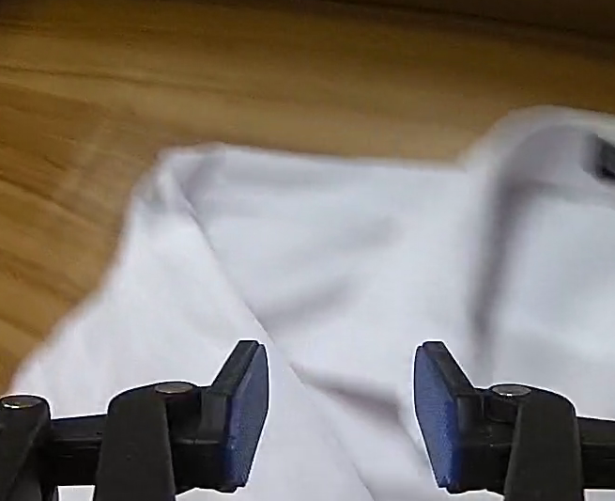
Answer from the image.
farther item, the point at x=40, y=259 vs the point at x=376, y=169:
point at x=40, y=259
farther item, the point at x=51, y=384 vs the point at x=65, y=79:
point at x=65, y=79
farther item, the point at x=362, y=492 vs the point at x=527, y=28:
point at x=527, y=28
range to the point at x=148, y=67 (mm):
432
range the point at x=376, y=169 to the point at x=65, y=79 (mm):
258
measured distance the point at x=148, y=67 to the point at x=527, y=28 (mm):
237
